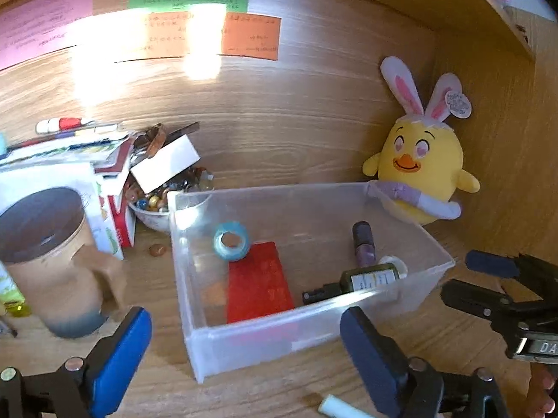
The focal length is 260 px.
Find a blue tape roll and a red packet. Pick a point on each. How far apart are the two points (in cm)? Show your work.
Blue tape roll: pixel (228, 253), depth ~ 26.3 cm
Red packet: pixel (257, 286), depth ~ 23.5 cm
Gap in the image plane ~ 4.0 cm
Depth gap = 26.3 - 23.5 = 2.8 cm
Straight-line distance = sqrt(gap in the image plane**2 + depth gap**2) = sqrt(4.0**2 + 2.8**2) = 4.9 cm
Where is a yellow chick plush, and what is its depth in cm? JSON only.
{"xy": [418, 164], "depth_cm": 31.4}
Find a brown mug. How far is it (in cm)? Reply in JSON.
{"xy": [43, 241], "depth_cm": 13.4}
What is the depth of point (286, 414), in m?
0.167
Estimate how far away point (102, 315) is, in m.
0.201
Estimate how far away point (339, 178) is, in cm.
44.5
